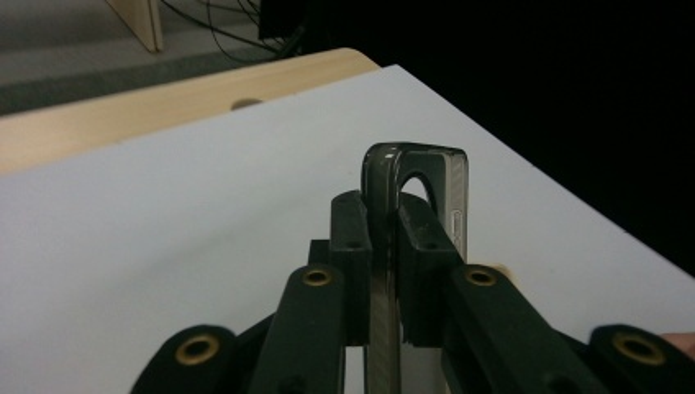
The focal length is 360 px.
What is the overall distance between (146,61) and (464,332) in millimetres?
1752

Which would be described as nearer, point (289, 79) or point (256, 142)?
point (256, 142)

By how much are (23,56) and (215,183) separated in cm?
157.2

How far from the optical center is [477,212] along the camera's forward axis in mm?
373

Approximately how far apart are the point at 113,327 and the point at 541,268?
35.9 cm

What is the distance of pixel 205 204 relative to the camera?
0.306 m

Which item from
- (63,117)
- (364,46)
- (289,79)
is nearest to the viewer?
(63,117)

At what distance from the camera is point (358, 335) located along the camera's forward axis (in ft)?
0.268

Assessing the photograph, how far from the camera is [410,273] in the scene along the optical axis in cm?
8.2

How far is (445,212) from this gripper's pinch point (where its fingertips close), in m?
0.027

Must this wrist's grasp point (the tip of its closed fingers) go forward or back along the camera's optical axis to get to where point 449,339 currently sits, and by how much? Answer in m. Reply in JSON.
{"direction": "back", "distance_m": 0.039}

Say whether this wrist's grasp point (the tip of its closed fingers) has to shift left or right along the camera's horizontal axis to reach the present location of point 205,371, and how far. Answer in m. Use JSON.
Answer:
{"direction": "left", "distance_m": 0.030}

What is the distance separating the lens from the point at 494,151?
0.449 metres

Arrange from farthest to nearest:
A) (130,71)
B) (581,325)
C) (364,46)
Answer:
(130,71)
(364,46)
(581,325)

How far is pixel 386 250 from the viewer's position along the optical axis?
0.342 ft

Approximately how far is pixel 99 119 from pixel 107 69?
130.1cm

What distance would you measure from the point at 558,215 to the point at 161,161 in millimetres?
416

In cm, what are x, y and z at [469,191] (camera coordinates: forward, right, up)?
(39.2, 13.5, 0.7)

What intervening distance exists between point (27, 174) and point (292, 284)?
0.328 m

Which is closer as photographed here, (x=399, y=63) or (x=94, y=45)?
(x=399, y=63)

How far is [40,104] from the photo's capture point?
3.932 ft

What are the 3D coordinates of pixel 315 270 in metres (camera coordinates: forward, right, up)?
(0.074, -0.007, -0.015)

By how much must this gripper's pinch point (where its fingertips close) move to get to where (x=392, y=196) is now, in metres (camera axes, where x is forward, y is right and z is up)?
(-0.006, 0.004, 0.008)

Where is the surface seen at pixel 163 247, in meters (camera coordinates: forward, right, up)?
(0.272, -0.141, -0.038)

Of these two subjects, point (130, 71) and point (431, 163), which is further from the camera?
point (130, 71)

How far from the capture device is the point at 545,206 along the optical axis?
40.4cm

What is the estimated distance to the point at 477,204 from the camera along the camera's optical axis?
382mm
